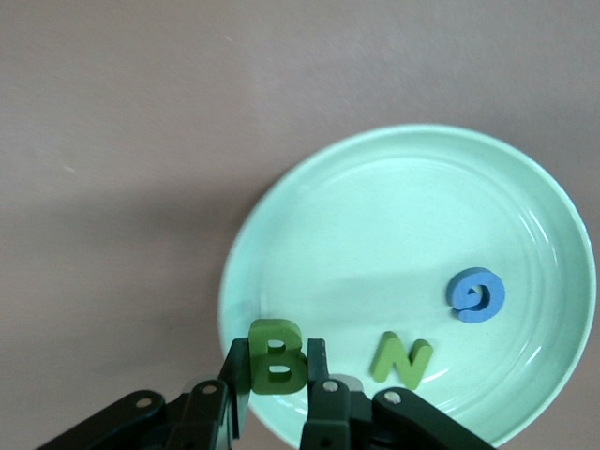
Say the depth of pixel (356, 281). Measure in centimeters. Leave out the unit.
20.8
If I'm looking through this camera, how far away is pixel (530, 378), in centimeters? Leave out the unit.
21.1
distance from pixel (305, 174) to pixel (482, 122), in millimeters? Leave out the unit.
102
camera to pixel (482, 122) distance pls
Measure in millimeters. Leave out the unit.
195
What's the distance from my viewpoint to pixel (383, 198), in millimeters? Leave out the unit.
197
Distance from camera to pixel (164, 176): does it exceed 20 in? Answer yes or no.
No.
